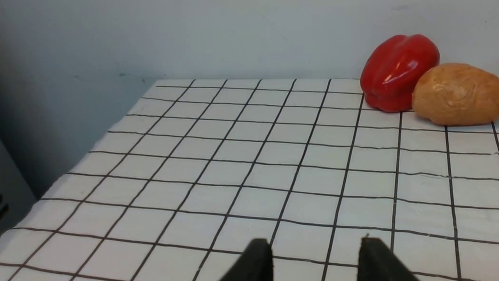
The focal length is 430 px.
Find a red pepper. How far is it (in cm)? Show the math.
Location: (405, 56)
Edge pixels: (375, 107), (420, 34)
Size in the image = sqrt((420 - 375)**2 + (107 - 34)**2) = 86 px
Physical size ~ 9.3 cm
Distance = focal length * physical size / size in the image = 430 * 9.3 / 86 = 46.5 cm
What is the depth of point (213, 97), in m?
0.545
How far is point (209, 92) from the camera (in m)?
0.559
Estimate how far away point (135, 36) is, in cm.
57.7
